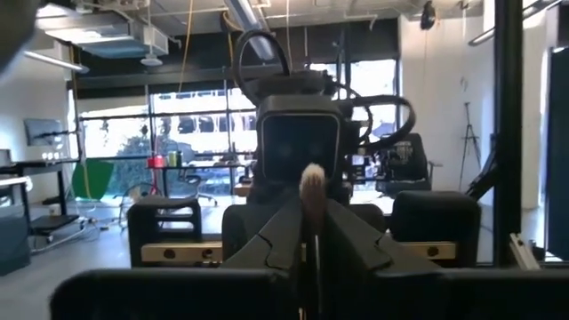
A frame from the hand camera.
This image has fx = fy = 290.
### For the tool to point directly at the brush at pixel x=313, y=179, does it move up or down in the camera picture?
1: down
2: up
2

